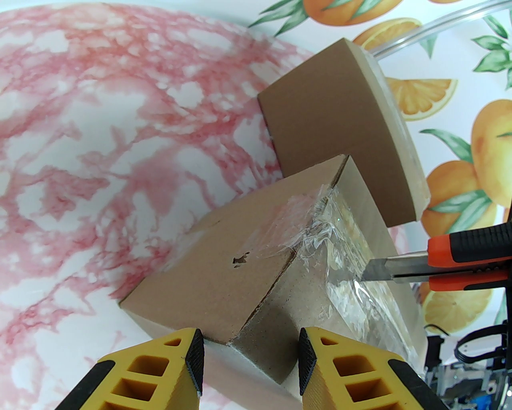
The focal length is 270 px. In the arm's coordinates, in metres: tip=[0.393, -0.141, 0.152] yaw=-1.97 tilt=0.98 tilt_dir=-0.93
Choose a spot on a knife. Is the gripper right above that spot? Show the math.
Knife: pixel (463, 250)
Where the gripper would land: (235, 331)
Offset right in the image ≈ 0.054 m
Offset up in the image ≈ 0.021 m
Image right, in the arm's axes = (cos(yaw), sin(yaw)) = (cos(-1.97), sin(-1.97)) = (-0.389, -0.921)
Image up, in the arm's axes = (-sin(yaw), cos(yaw)) = (0.921, -0.389)
Move = offset right × image right + offset up × image up = 0.054 × (-0.389, -0.921) + 0.021 × (0.921, -0.389) = (-0.002, -0.058) m
Target = tip + move = (0.393, -0.141) + (-0.002, -0.058) = (0.391, -0.199) m
Length of the move = √((-0.002)² + (-0.058)²) = 0.058 m
Lined up (within 0.02 m)? 0.058 ≥ 0.02, so no
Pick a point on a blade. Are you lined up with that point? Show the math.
Blade: pixel (378, 269)
Where the gripper would land: (235, 331)
Offset right in the image ≈ 0.068 m
Offset up in the image ≈ 0.021 m
Image right, in the arm's axes = (cos(yaw), sin(yaw)) = (cos(-1.97), sin(-1.97)) = (-0.389, -0.921)
Image up, in the arm's axes = (-sin(yaw), cos(yaw)) = (0.921, -0.389)
Move = offset right × image right + offset up × image up = 0.068 × (-0.389, -0.921) + 0.021 × (0.921, -0.389) = (-0.007, -0.071) m
Target = tip + move = (0.393, -0.141) + (-0.007, -0.071) = (0.386, -0.212) m
Length of the move = √((-0.007)² + (-0.071)²) = 0.071 m
Lined up (within 0.02 m)? 0.071 ≥ 0.02, so no
